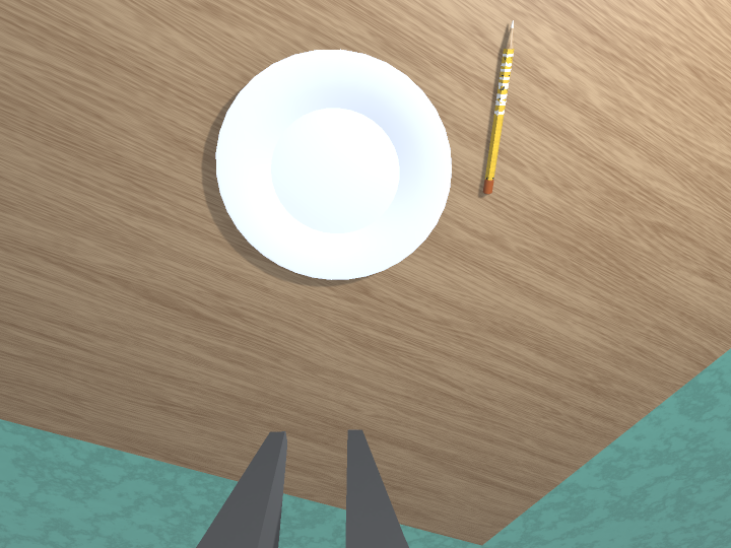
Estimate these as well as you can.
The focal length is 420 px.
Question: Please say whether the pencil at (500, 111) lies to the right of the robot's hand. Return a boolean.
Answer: True

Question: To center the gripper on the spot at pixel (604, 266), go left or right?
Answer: right

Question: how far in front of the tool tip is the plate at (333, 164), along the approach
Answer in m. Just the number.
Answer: 0.276

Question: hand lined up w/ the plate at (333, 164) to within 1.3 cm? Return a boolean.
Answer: False

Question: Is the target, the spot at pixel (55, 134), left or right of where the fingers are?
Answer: left

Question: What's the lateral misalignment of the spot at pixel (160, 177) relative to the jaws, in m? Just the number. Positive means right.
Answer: -0.153

